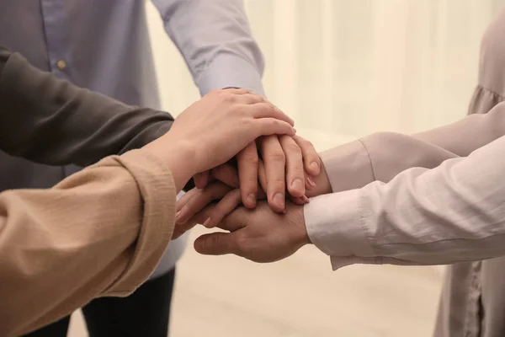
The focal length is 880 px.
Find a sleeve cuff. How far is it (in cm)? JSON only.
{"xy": [151, 219], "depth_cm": 102.0}
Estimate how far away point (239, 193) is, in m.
1.341
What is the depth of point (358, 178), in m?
1.356
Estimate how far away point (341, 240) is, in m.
1.241
